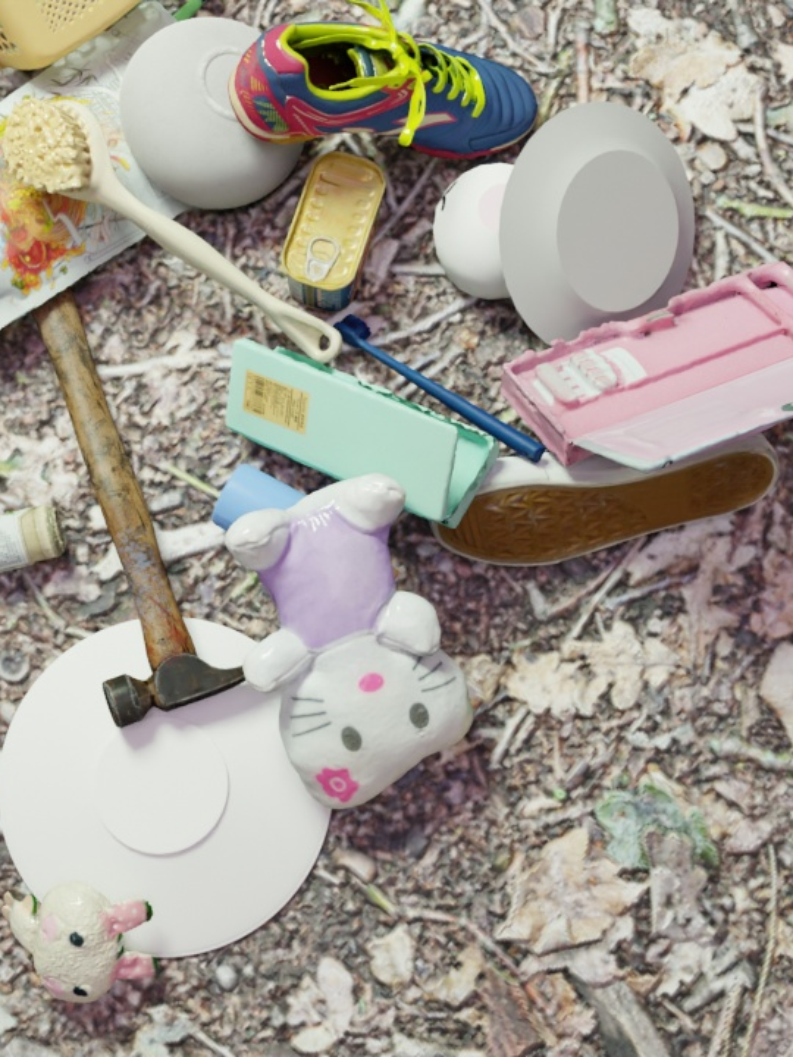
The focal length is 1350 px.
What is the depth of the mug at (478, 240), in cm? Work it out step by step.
Edge pixels: (484, 163), (481, 299)
True span across the line of sight ≈ 9.5 cm
Span in pixels = √((484 - 481)² + (299 - 163)²) = 136 px
Distance from the camera = focal length · true span / span in pixels = 1350 · 9.5 / 136 = 94.3 cm
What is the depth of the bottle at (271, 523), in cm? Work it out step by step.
Edge pixels: (222, 495), (403, 505)
True span across the line of sight ≈ 12.4 cm
Span in pixels = √((403 - 222)² + (505 - 495)²) = 181 px
Distance from the camera = focal length · true span / span in pixels = 1350 · 12.4 / 181 = 92.5 cm
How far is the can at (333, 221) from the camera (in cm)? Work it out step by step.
Edge pixels: (353, 154), (308, 308)
True span across the line of sight ≈ 11.3 cm
Span in pixels = √((353 - 308)² + (308 - 154)²) = 160 px
Distance from the camera = focal length · true span / span in pixels = 1350 · 11.3 / 160 = 95.3 cm
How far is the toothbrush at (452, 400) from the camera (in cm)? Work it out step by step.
Edge pixels: (338, 320), (540, 459)
True span across the line of sight ≈ 16.8 cm
Span in pixels = √((540 - 338)² + (459 - 320)²) = 245 px
Distance from the camera = focal length · true span / span in pixels = 1350 · 16.8 / 245 = 92.6 cm
